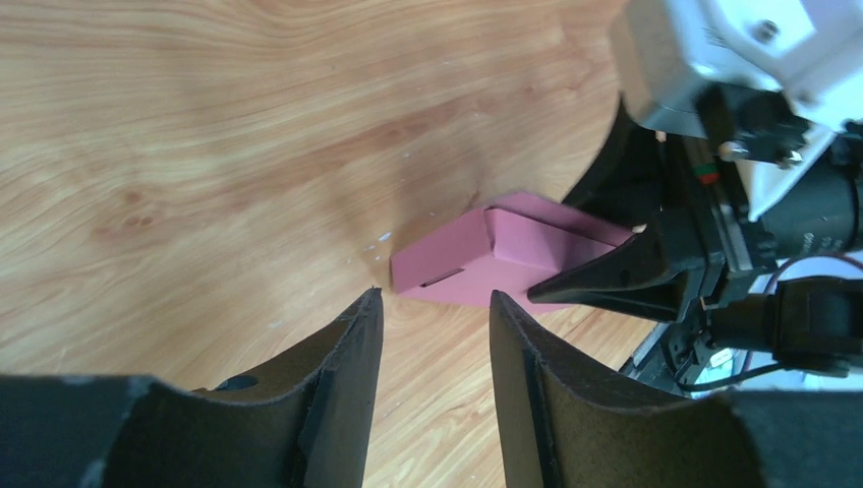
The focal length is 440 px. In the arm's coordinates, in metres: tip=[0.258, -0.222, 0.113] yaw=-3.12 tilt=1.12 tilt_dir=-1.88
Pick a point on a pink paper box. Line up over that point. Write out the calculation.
Pink paper box: pixel (525, 238)
Where the gripper would land: (323, 299)
Gap right in the picture ≈ 0.071 m
Gap up in the picture ≈ 0.030 m
Picture right, in the arm's axes = (cos(yaw), sin(yaw)) = (cos(-3.12), sin(-3.12)) = (-1.000, -0.022)
Picture up, in the arm's axes = (-sin(yaw), cos(yaw)) = (0.022, -1.000)
Move = gap right × picture right + gap up × picture up = 0.071 × (-1.000, -0.022) + 0.030 × (0.022, -1.000) = (-0.070, -0.032) m
Target = tip + move = (0.258, -0.222) + (-0.070, -0.032) = (0.188, -0.254) m
Distance to move = √((-0.070)² + (-0.032)²) = 0.077 m
Lined up already (within 0.02 m)? 0.077 ≥ 0.02, so no
